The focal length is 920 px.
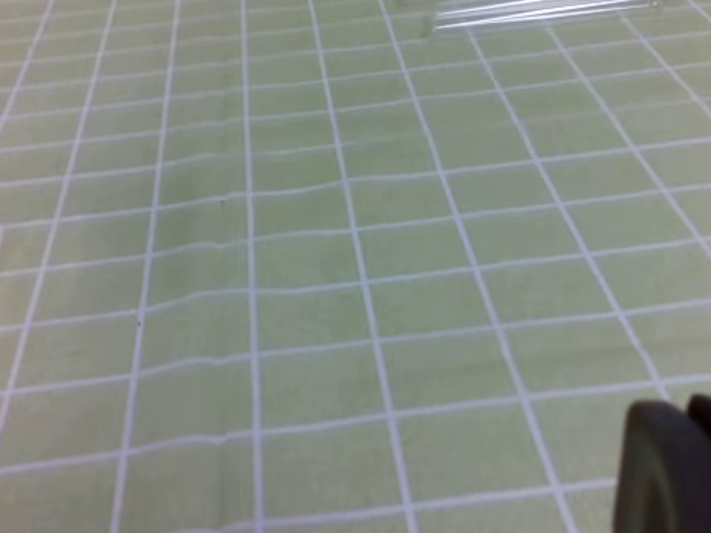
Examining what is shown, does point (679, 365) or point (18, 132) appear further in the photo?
point (18, 132)

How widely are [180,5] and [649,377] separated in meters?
0.47

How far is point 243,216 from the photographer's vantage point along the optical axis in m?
0.44

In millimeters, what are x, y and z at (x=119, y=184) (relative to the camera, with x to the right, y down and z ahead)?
(-120, -42, 468)

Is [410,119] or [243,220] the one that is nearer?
[243,220]

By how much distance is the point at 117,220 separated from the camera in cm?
44.1

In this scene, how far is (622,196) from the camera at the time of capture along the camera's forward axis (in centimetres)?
43.0

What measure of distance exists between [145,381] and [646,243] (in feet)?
0.71

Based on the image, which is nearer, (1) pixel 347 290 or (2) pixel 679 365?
(2) pixel 679 365

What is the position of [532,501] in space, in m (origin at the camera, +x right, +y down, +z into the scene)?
(0.056, 0.074, 0.293)

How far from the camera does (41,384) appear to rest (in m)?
0.35

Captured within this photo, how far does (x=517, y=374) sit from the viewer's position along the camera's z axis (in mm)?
340

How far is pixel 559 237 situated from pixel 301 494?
0.17m

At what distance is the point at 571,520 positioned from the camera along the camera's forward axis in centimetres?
28.7

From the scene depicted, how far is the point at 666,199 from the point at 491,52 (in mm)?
183

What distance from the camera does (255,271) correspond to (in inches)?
15.80

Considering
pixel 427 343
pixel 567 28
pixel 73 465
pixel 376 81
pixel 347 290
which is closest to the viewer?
pixel 73 465

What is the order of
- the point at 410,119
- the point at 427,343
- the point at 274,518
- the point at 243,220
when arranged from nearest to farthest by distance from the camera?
the point at 274,518 → the point at 427,343 → the point at 243,220 → the point at 410,119

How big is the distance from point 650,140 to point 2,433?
0.33 meters

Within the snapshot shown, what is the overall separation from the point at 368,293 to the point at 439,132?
0.14m

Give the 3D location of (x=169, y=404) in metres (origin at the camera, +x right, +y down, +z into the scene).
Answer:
(-0.068, 0.051, 0.338)

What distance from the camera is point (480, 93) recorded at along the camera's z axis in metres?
0.53

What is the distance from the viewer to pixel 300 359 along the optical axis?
353 millimetres
